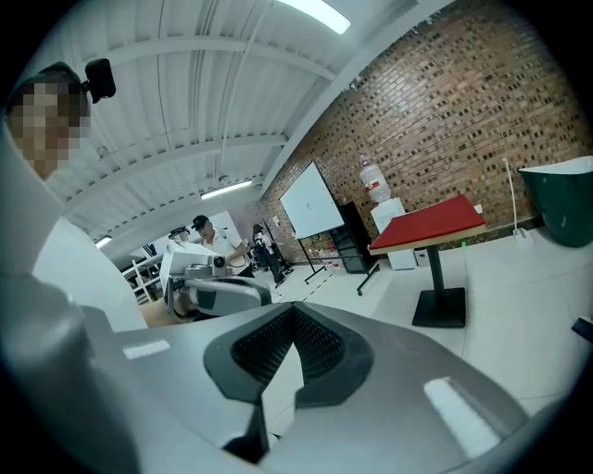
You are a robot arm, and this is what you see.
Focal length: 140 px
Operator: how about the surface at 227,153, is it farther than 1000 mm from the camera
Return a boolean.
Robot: True
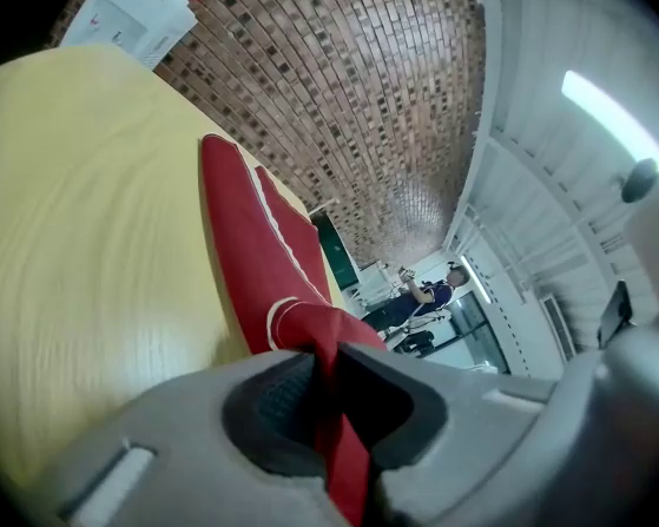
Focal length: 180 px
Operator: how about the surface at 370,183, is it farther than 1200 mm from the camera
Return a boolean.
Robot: True
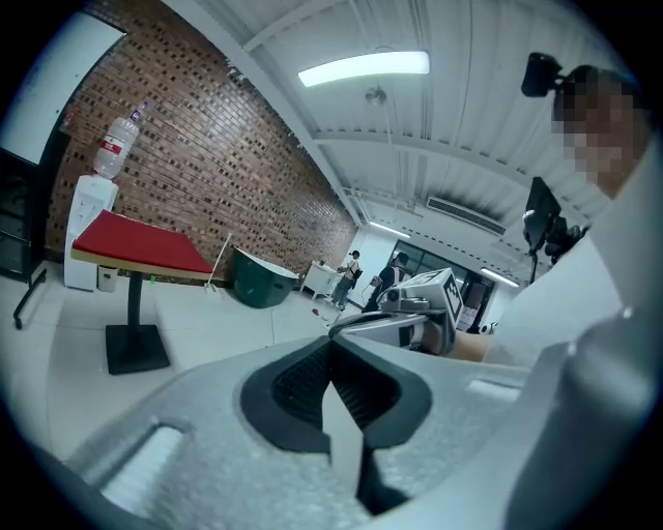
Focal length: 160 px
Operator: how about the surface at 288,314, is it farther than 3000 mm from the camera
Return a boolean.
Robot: False
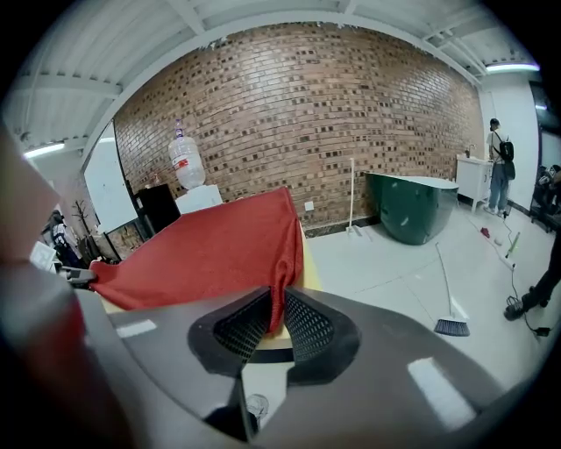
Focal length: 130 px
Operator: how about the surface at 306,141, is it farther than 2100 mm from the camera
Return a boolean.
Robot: False
